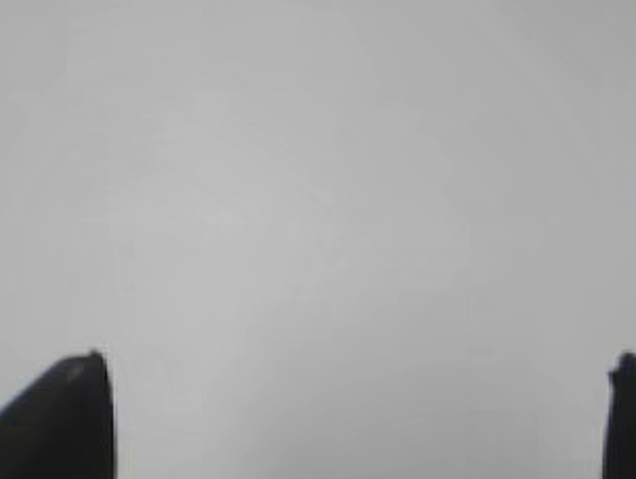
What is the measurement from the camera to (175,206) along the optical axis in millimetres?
364

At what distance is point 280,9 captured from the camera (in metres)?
0.38

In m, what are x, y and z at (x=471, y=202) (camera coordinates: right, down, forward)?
(0.055, -0.013, 0.367)

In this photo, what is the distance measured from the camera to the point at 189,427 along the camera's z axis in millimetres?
351

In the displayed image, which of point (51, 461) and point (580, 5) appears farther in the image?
point (580, 5)

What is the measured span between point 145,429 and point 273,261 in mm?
70

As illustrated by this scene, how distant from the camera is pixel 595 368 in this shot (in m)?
0.36

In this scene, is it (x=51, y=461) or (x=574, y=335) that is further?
(x=574, y=335)

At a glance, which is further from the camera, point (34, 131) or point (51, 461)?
point (34, 131)

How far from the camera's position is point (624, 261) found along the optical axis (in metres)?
0.36

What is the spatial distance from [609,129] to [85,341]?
0.659ft

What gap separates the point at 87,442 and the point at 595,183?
0.955 ft

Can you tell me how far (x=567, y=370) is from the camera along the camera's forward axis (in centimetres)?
35.7

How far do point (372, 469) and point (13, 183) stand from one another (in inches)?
6.24

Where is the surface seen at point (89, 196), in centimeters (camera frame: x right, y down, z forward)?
(-8.0, -1.5, 36.5)

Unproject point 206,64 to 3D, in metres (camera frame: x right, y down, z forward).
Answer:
(-0.041, -0.064, 0.375)

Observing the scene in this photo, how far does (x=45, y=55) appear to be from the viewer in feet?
1.23

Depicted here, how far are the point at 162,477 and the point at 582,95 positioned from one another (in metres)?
0.20

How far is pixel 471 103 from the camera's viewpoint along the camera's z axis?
0.37 metres

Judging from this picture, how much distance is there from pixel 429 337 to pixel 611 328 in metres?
0.06

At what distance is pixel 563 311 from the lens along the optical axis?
36.0 cm
